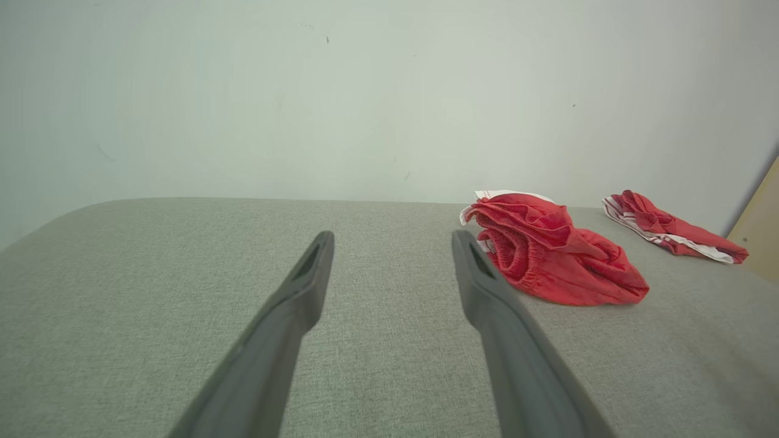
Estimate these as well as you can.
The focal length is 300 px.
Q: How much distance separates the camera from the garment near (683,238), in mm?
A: Roughly 425 millimeters
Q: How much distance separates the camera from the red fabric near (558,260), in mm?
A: Roughly 275 millimeters
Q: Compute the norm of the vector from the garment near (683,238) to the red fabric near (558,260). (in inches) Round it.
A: Roughly 13 inches
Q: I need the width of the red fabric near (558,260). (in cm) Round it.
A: Roughly 7 centimeters
